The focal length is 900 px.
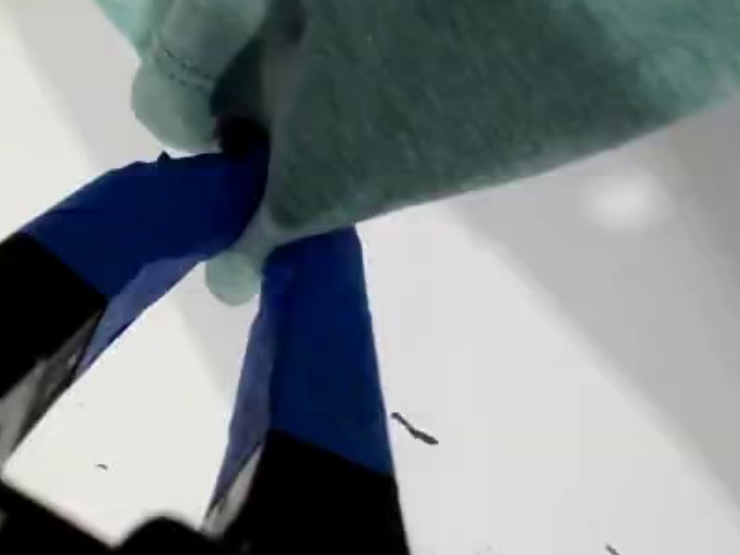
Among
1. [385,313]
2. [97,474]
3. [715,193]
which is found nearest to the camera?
[715,193]

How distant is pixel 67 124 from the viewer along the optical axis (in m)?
0.191

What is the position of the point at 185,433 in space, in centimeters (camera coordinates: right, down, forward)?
(-4.9, 4.1, 23.8)

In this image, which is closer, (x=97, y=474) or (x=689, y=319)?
(x=689, y=319)

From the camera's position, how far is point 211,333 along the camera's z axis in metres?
0.210

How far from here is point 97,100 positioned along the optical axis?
0.599 ft

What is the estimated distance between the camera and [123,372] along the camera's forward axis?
236mm

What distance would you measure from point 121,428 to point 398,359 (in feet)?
0.338

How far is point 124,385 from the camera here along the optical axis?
239mm

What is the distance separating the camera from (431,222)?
163 mm

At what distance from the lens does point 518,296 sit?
163 millimetres

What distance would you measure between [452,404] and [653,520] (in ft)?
0.137

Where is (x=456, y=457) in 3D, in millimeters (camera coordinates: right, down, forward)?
(18, 38, 196)

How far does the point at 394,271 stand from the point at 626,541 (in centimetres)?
7.0

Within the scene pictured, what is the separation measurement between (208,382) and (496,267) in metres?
0.090

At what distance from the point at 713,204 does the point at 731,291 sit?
0.050ft

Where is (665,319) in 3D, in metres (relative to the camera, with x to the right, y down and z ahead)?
(0.047, 0.007, 0.153)

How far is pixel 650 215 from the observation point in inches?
5.62

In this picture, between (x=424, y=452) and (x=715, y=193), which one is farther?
(x=424, y=452)

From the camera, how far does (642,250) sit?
0.482 feet

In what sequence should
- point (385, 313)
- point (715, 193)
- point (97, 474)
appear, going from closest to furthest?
1. point (715, 193)
2. point (385, 313)
3. point (97, 474)

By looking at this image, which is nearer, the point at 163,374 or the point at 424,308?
the point at 424,308
